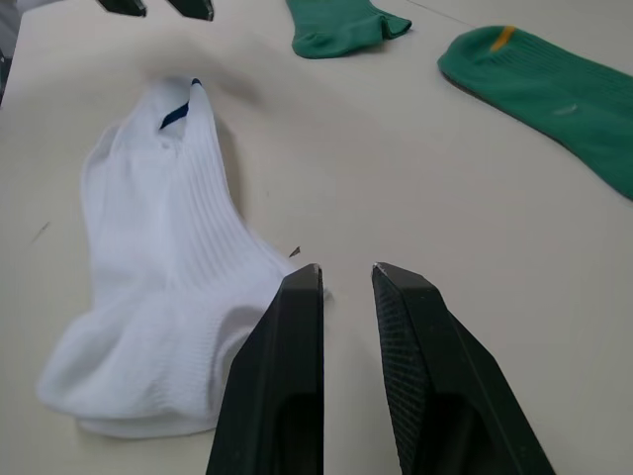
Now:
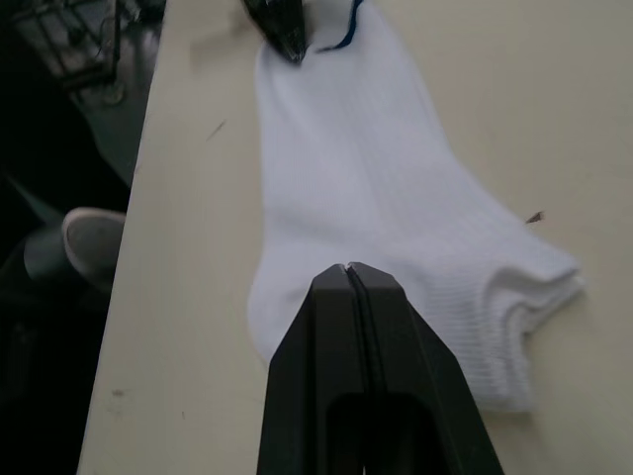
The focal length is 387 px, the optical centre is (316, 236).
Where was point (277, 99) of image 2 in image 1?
[97, 194]
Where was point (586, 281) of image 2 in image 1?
[332, 289]
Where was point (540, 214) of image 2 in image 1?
[299, 248]
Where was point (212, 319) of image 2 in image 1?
[29, 403]
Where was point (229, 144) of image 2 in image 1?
[53, 242]
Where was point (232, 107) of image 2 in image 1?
[57, 208]
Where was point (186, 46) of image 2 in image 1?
[14, 159]
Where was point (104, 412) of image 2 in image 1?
out of view
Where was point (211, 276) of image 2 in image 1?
[31, 365]
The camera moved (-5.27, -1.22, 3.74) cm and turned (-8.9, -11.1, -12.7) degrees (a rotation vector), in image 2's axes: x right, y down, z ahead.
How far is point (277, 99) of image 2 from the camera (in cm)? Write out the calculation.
In image 1: (97, 194)
Lens distortion: small
Without the rotation = (97, 194) rotated by (8.9, 11.1, 12.7) degrees = (201, 100)
Shift in x = 201 − 277 = -76 px
Pixels from centre = 201 − 316 = -115 px
Depth = (focal length × move right − pixels from centre × move ahead) / shift = (387 × (-5.27) − (-115) × 3.74) / (-76) = (-2039.49 − (-430.1)) / (-76) = -1609.39 / (-76) = 21.2 cm
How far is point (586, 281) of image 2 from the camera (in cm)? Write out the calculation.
In image 1: (332, 289)
Lens distortion: small
Without the rotation = (332, 289) rotated by (8.9, 11.1, 12.7) degrees = (402, 240)
Shift in x = 402 − 586 = -184 px
Pixels from centre = 402 − 316 = 86 px
Depth = (focal length × move right − pixels from centre × move ahead) / shift = (387 × (-5.27) − 86 × 3.74) / (-184) = (-2039.49 − 321.64) / (-184) = -2361.13 / (-184) = 12.8 cm
